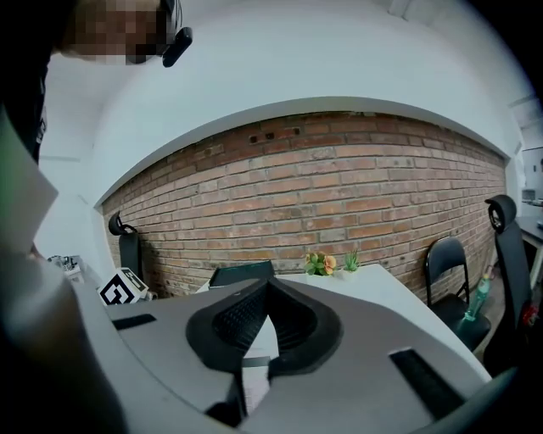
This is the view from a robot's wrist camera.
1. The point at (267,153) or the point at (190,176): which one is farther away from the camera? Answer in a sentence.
The point at (190,176) is deeper.
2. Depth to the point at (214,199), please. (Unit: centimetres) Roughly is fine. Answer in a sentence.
I'd estimate 60 cm.
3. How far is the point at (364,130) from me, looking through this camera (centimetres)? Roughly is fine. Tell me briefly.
Looks like 44 cm.
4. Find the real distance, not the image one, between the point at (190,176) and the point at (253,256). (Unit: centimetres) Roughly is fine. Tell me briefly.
~54 cm
